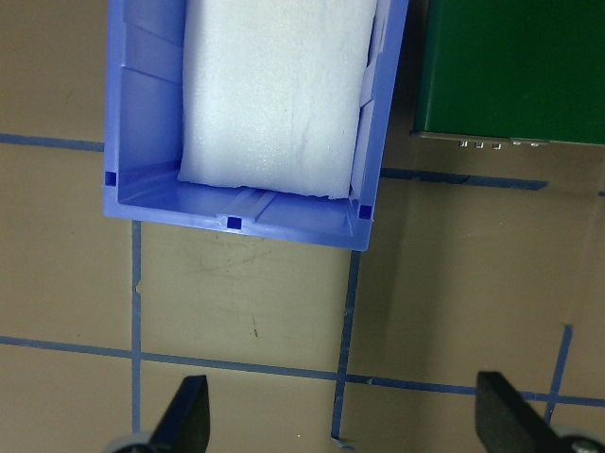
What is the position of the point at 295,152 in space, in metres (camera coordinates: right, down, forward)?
(-0.015, -0.072, 0.430)

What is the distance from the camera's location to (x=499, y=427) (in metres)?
0.129

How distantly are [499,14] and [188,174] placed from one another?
1.017 ft

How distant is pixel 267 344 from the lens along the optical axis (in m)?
0.518

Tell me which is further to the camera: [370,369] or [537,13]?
[370,369]

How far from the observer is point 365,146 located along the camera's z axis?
1.093 feet

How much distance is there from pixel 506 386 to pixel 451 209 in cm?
35.2

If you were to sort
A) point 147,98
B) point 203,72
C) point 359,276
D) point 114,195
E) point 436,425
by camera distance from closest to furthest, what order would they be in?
point 114,195
point 147,98
point 203,72
point 359,276
point 436,425

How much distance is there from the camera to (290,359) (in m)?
0.521

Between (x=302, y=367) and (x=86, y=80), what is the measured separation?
0.394 meters

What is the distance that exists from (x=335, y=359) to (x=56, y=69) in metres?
0.435

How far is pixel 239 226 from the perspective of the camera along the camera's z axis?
33.3 centimetres

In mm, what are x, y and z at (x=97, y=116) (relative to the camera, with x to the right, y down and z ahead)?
(-223, -115, 462)

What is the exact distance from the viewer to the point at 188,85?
42.1 cm

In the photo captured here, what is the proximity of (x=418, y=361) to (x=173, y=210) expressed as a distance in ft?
1.099

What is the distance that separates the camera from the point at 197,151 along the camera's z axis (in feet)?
1.424

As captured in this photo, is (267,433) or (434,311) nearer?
(434,311)

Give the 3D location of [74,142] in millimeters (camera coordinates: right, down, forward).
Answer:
(-252, -90, 471)

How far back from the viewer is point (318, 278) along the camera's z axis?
494 millimetres

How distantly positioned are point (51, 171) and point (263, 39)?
0.898ft

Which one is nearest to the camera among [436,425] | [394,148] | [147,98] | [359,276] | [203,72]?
[147,98]

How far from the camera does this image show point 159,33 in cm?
37.0
